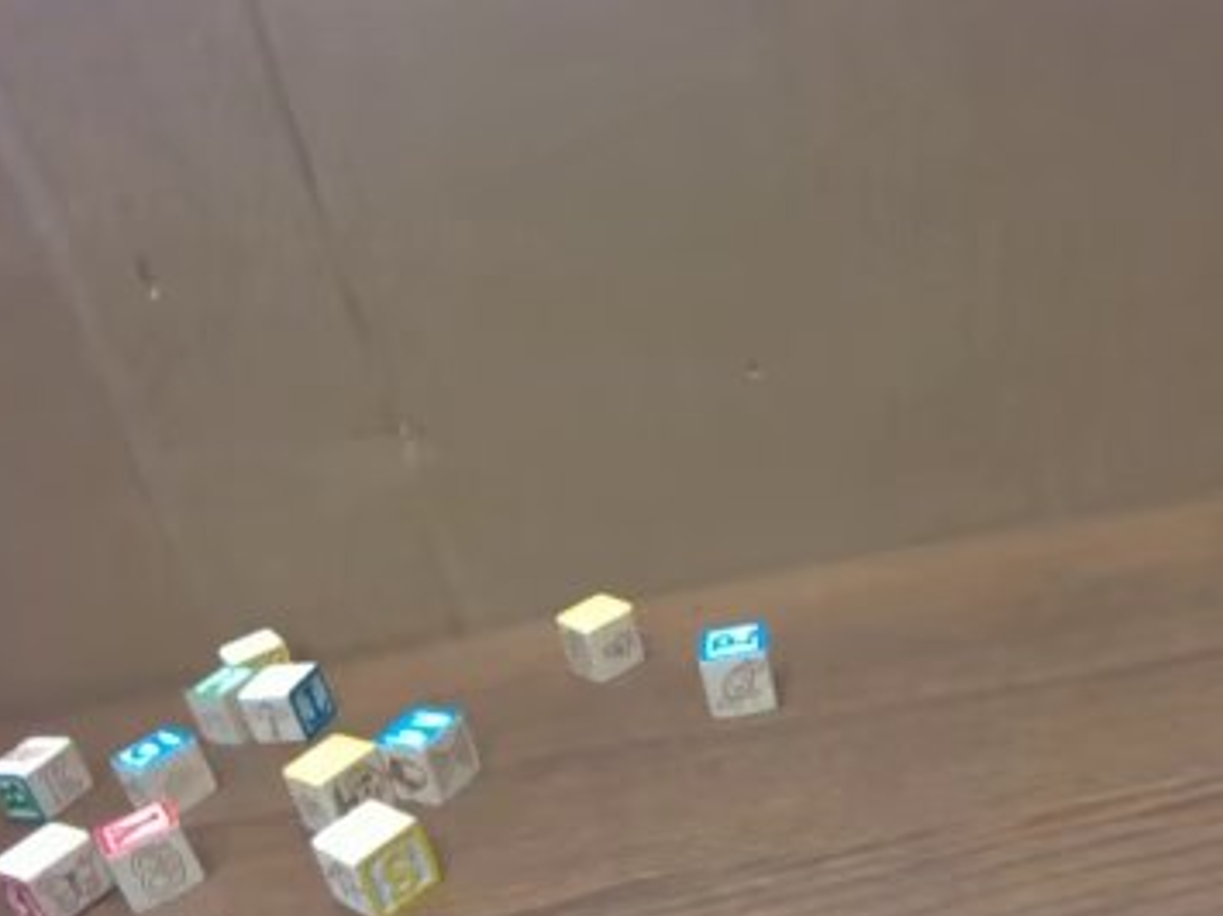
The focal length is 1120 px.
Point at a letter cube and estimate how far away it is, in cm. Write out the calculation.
Pixel: (53, 876)
Endpoints: (25, 837), (77, 914)
Size in the image = sqrt((77 - 25)**2 + (914 - 837)**2) = 93 px
Physical size ~ 4.0 cm
Depth = focal length * physical size / size in the image = 1120 * 4.0 / 93 = 48.2 cm
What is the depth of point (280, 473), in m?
0.609
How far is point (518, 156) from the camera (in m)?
0.535
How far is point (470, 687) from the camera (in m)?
0.580
